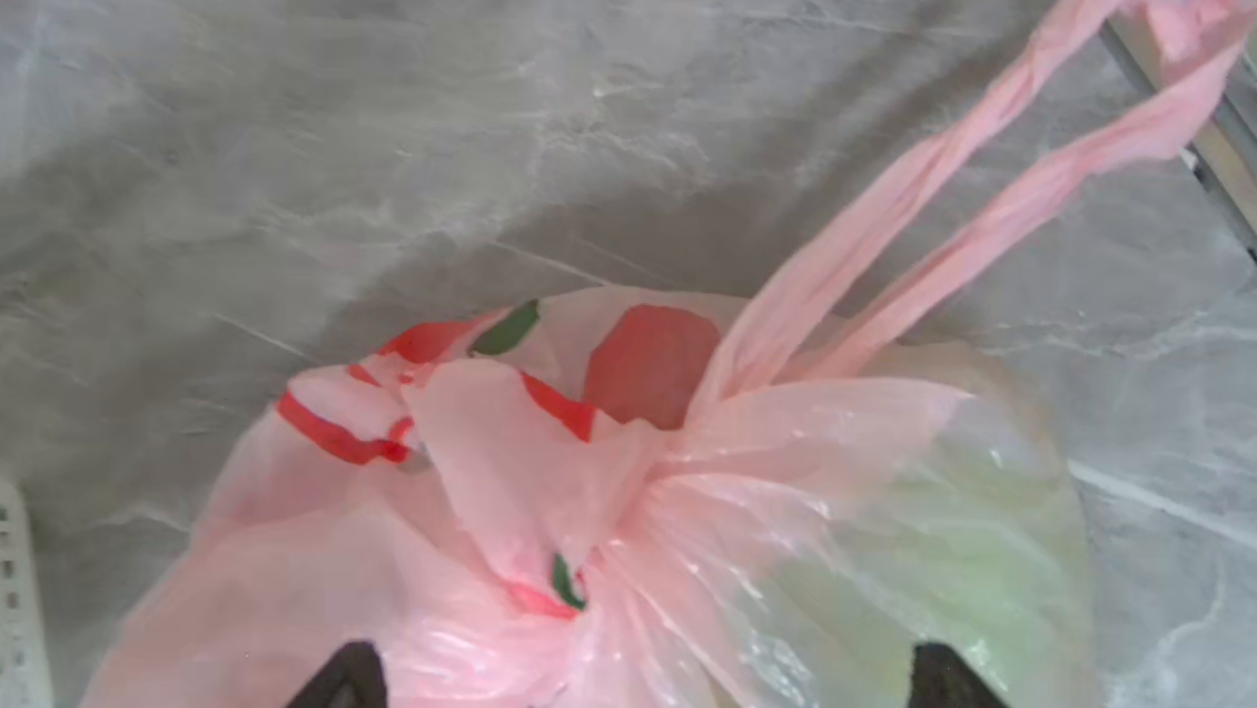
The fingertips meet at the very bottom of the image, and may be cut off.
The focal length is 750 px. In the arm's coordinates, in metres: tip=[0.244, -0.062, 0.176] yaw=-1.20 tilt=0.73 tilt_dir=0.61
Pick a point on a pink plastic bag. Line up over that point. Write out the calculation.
Pink plastic bag: pixel (646, 517)
Spot straight below the gripper: (702, 599)
Error right in the image ≈ -0.013 m
Error up in the image ≈ 0.015 m
Image right, in the arm's axes = (cos(yaw), sin(yaw)) = (cos(-1.20), sin(-1.20)) = (0.362, -0.932)
Image up, in the arm's axes = (-sin(yaw), cos(yaw)) = (0.932, 0.362)
Move = error right · image right + error up · image up = -0.013 · (0.362, -0.932) + 0.015 · (0.932, 0.362) = (0.009, 0.018) m
Goal = tip + move = (0.244, -0.062) + (0.009, 0.018) = (0.253, -0.044) m
Distance to move = √(0.009² + 0.018²) = 0.02012 m
Lined up before the move (within 0.02 m)? 0.02012 ≥ 0.02, so no
